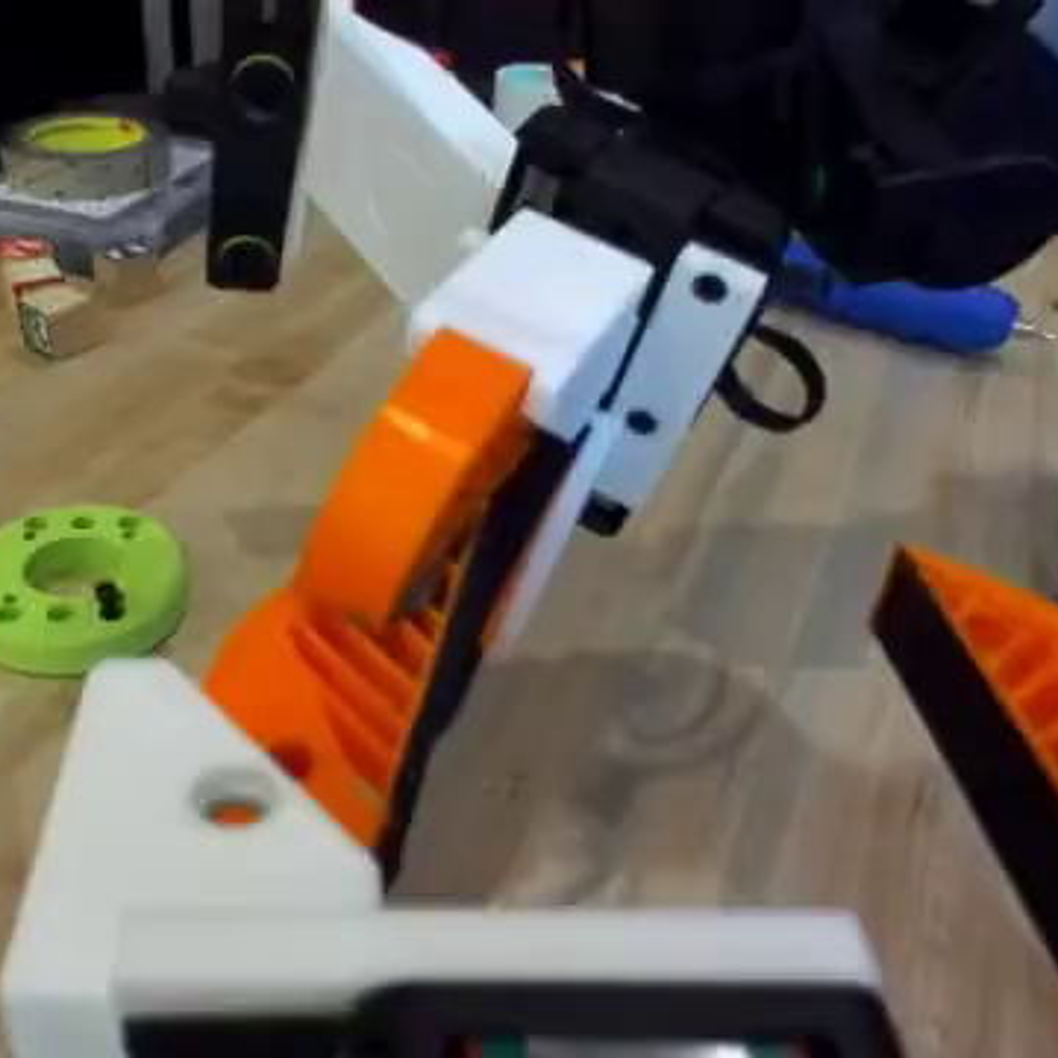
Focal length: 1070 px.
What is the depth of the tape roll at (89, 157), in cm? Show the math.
Real span: about 10.8 cm
Opposite edges: (1, 155), (168, 155)
Span in the image = 168 - 1 = 167 px
Depth = focal length * real span / span in the image = 1070 * 10.8 / 167 = 69.2 cm
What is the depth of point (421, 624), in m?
0.190
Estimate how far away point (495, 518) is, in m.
0.220
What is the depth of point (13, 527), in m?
0.438
